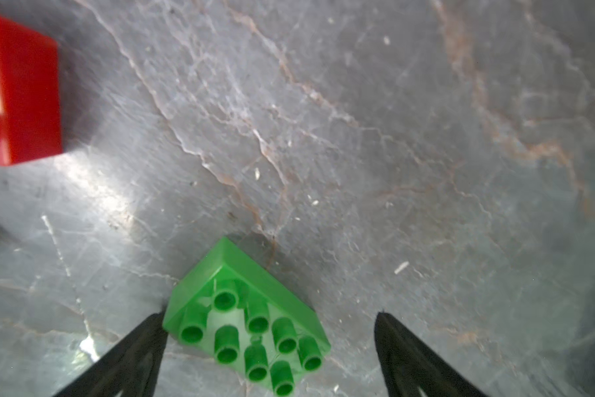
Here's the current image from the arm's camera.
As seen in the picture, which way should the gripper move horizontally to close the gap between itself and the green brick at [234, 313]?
Left.
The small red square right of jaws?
Nope.
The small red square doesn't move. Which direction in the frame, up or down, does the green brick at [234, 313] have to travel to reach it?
Up.
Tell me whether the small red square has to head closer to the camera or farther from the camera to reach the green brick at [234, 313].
Farther.
